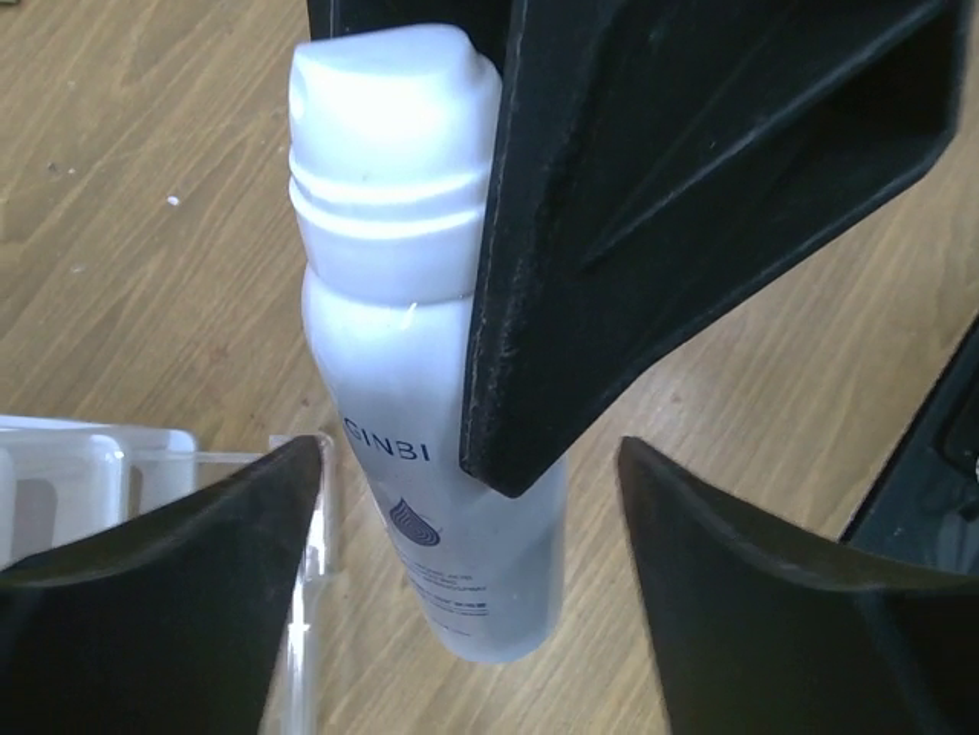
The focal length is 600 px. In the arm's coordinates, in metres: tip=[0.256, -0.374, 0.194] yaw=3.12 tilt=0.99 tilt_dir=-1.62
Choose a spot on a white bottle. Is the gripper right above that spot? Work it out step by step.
White bottle: at (392, 107)
Going straight down, the gripper lands at: (467, 450)
Gap right in the picture ≈ -0.008 m
Gap up in the picture ≈ 0.040 m
Picture right, in the arm's axes = (cos(yaw), sin(yaw)) = (cos(3.12), sin(3.12)) = (-1.000, 0.022)
Picture up, in the arm's axes = (-sin(yaw), cos(yaw)) = (-0.022, -1.000)
Move = gap right × picture right + gap up × picture up = -0.008 × (-1.000, 0.022) + 0.040 × (-0.022, -1.000) = (0.007, -0.040) m
Target = tip + move = (0.256, -0.374) + (0.007, -0.040) = (0.263, -0.414) m
Length of the move = √(0.007² + (-0.040)²) = 0.041 m
Lined up (within 0.02 m)? 0.041 ≥ 0.02, so no
